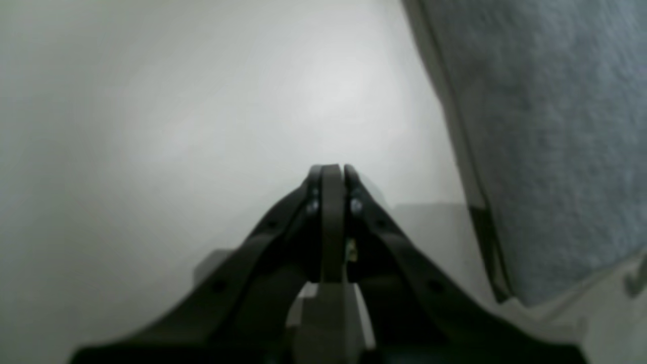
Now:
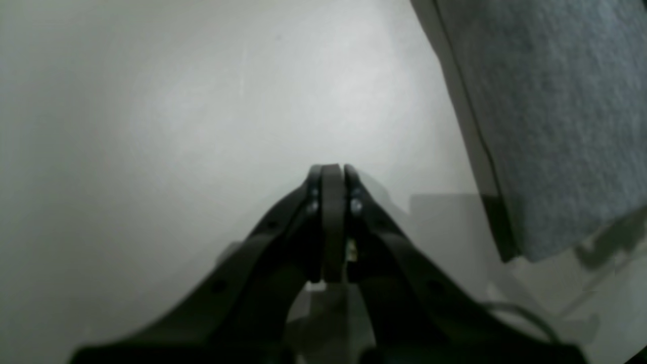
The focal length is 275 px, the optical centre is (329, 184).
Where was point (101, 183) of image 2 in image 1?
[73, 234]
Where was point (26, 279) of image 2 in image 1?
out of view
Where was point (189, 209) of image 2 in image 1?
[169, 265]
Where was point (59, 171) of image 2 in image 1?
[25, 220]
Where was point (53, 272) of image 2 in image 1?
[13, 330]
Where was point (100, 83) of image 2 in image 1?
[77, 127]
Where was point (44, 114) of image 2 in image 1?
[12, 157]
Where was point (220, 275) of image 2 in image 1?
on the gripper
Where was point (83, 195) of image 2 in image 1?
[51, 247]
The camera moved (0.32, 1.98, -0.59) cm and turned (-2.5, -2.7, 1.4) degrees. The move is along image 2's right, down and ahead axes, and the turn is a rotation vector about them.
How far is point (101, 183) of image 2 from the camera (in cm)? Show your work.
Match in image 1: (73, 234)
Lens distortion: small
Corrected for the turn = (73, 234) rotated by (2.5, 2.7, -1.4) degrees = (99, 226)
Disparity in y = 226 - 183 = 43 px
Pixels from centre = 226 - 184 = 42 px
Depth = (focal length * move down - pixels from centre * move ahead) / disparity = (275 * 1.98 - 42 * (-0.59)) / 43 = (544.5 - (-24.78)) / 43 = 569.28 / 43 = 13.2 cm
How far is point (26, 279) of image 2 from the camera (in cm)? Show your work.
Match in image 1: out of view, so can't triangulate
Estimated depth: about 13.5 cm
